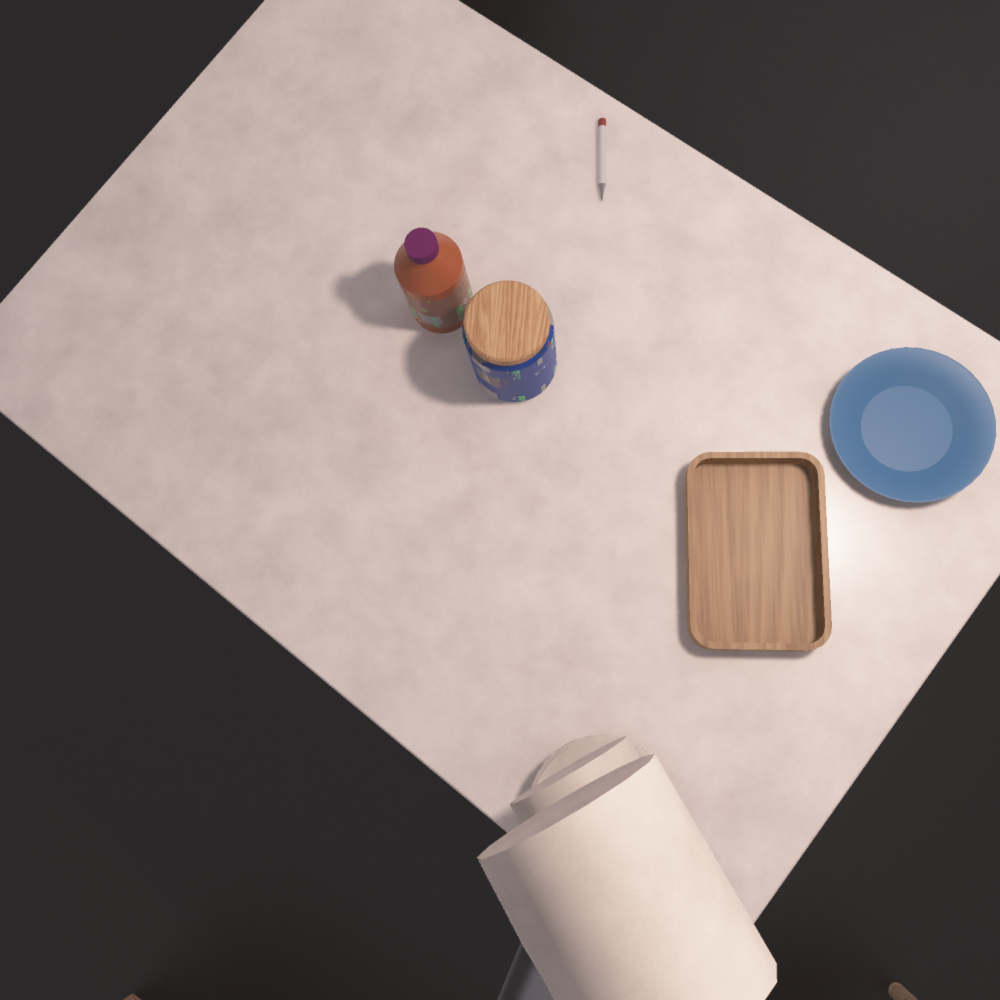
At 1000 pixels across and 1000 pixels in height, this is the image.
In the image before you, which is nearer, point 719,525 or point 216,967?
point 719,525

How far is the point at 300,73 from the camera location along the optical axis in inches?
42.08

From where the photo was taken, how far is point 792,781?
87.8cm

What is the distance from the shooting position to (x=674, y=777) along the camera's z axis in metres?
0.887

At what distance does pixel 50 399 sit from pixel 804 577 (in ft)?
2.609

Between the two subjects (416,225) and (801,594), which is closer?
(801,594)

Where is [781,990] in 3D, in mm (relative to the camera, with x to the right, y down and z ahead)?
(501, 874, 1706)

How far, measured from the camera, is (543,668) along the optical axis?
91.7cm

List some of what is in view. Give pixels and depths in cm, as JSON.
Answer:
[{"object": "tray", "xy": [757, 552], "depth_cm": 91.8}, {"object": "jar", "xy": [510, 340], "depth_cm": 85.8}]

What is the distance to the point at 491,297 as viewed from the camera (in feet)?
2.848

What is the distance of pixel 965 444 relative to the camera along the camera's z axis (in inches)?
35.99

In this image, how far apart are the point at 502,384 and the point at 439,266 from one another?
0.124 meters

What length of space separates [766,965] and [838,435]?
0.587 m

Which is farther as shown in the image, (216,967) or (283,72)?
(216,967)

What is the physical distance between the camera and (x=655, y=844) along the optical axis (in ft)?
1.437

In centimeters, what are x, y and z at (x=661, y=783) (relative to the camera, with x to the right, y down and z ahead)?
(7.8, 13.7, 46.1)

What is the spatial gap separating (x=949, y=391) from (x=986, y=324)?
3.761 ft

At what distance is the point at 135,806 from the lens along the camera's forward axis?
1870 millimetres
